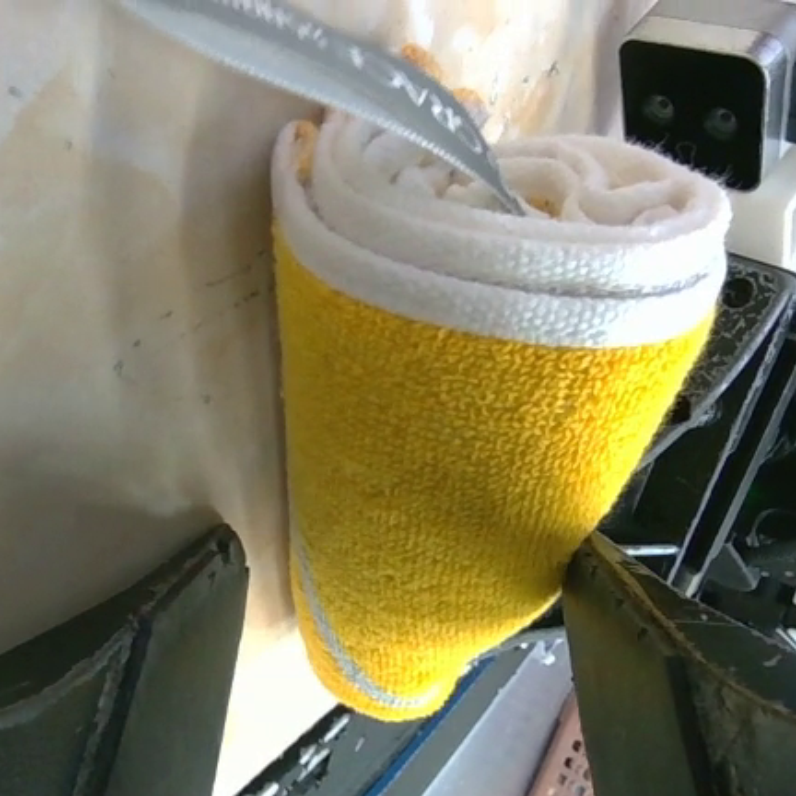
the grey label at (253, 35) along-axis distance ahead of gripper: 22 millimeters
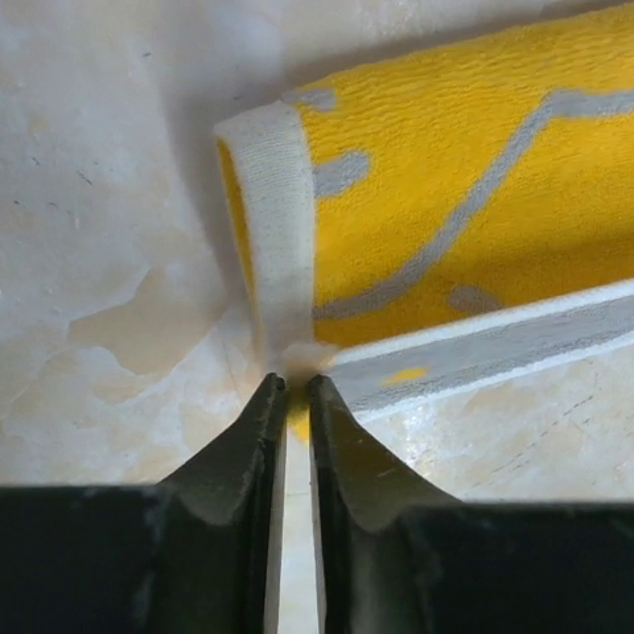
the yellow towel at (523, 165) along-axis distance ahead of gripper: 49 millimeters
